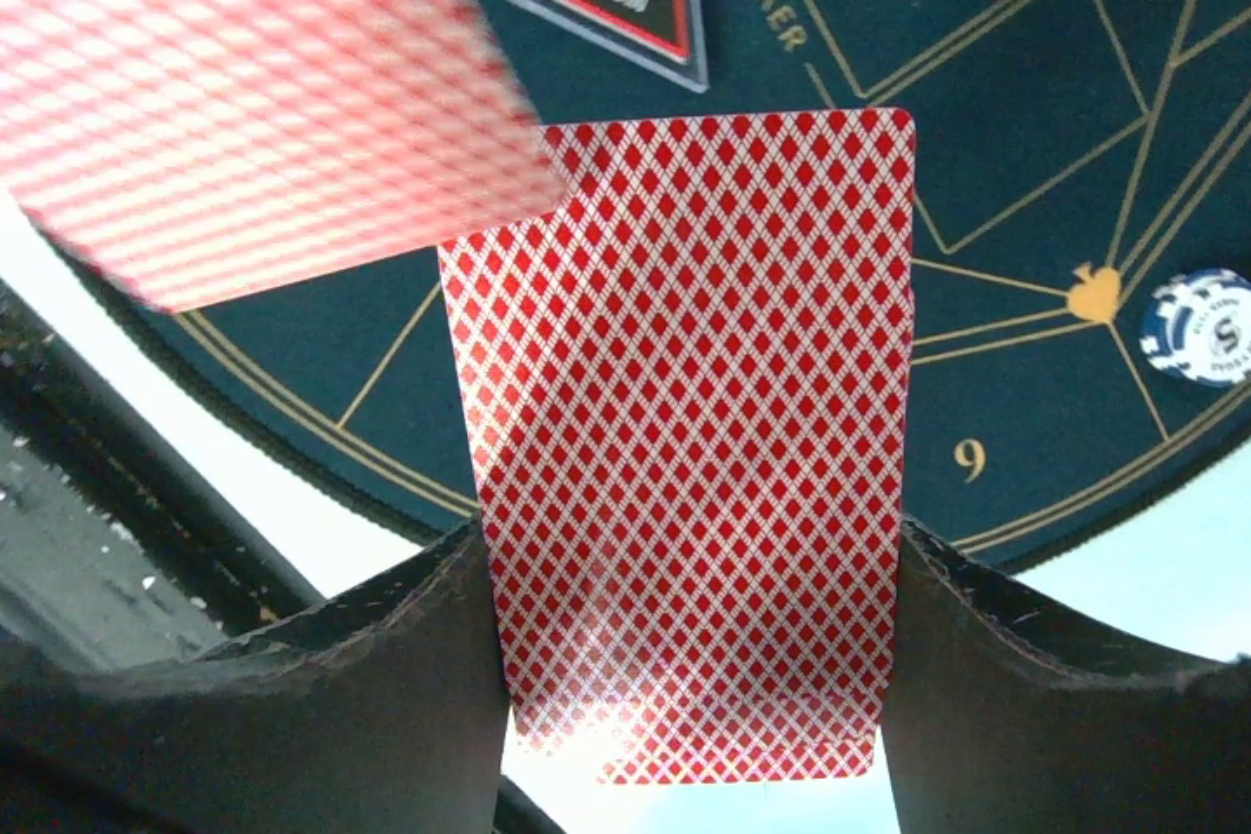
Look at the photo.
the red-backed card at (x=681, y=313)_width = 6.1 cm.
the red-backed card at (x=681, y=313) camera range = 10.0 cm.
